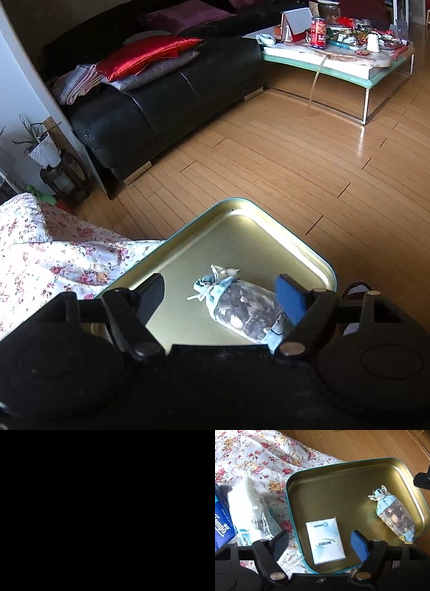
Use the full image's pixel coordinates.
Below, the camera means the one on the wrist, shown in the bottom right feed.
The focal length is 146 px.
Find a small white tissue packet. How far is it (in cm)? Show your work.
Pixel: (325, 543)
Edge pixels: (310, 544), (340, 537)
Apparent size = √((340 - 310)² + (544 - 537)²) = 31 px
Physical size ≈ 5.3 cm
Depth = focal length · physical size / apparent size = 146 · 5.3 / 31 = 25.0 cm
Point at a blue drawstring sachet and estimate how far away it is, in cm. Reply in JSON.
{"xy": [394, 514], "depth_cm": 25.7}
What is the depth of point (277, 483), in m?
0.308
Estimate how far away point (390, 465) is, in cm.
35.5
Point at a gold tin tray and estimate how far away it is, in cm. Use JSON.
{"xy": [339, 466], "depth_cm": 32.2}
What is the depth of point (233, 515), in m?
0.195
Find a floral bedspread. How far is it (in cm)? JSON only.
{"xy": [228, 436], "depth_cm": 36.7}
